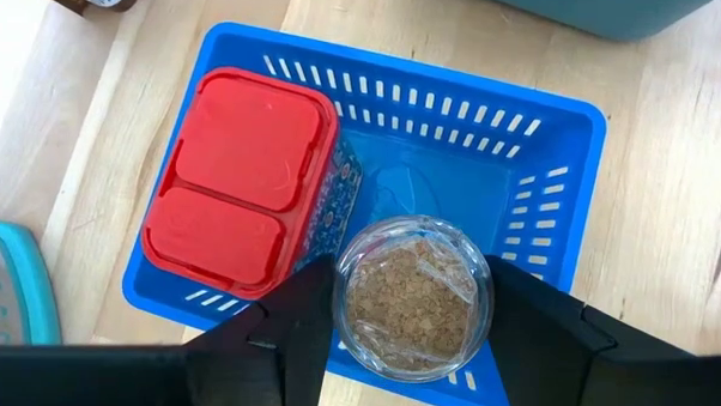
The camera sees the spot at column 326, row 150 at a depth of 11.3 cm.
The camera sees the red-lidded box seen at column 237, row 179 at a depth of 11.4 cm.
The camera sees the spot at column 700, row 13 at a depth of 18.8 cm.
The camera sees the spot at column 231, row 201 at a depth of 11.5 cm.
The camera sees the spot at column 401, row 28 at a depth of 20.4 cm.
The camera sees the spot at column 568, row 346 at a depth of 6.3 cm.
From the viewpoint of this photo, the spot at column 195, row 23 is 21.8 cm away.
